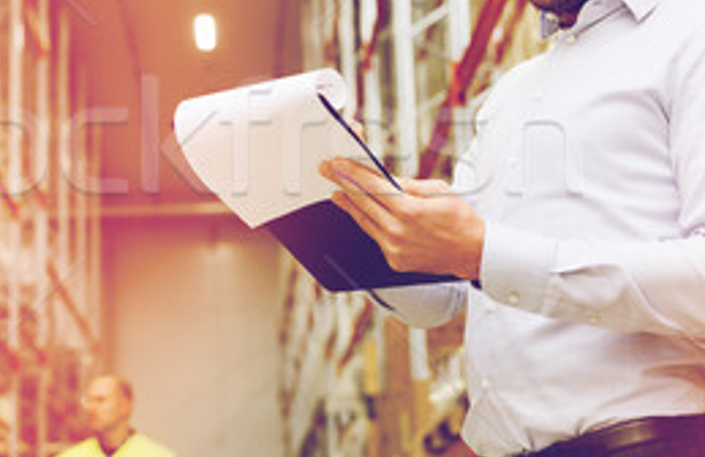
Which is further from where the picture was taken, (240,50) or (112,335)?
(112,335)

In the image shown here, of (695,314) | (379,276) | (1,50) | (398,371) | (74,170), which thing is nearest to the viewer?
(695,314)

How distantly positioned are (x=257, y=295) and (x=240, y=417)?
2261mm

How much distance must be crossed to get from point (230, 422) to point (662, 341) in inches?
1007

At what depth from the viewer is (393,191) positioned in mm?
2051

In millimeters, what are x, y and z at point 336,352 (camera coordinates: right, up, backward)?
(-172, -1253, -16570)

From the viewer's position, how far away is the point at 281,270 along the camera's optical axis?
27493mm

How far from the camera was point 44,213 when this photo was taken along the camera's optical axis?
19.2 metres

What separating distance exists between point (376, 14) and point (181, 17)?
10.4m

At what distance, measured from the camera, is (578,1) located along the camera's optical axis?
7.62 ft

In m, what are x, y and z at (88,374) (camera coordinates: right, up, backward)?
(-3.87, -2.14, -23.67)

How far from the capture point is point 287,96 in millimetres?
2094

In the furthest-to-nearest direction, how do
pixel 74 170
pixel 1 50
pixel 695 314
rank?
pixel 74 170 → pixel 1 50 → pixel 695 314

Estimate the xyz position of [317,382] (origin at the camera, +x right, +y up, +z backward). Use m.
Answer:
(-0.41, -1.75, -18.60)

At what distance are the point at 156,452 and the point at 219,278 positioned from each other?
20676 millimetres

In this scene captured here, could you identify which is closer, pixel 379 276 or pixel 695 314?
pixel 695 314

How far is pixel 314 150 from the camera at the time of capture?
212cm

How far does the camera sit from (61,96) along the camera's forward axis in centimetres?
2111

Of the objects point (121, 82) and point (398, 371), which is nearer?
point (398, 371)

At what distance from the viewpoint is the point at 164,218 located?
28.7 metres

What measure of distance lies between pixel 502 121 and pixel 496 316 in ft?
1.06

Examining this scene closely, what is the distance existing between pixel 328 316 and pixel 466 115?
9.39 meters

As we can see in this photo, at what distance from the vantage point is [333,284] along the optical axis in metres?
2.50
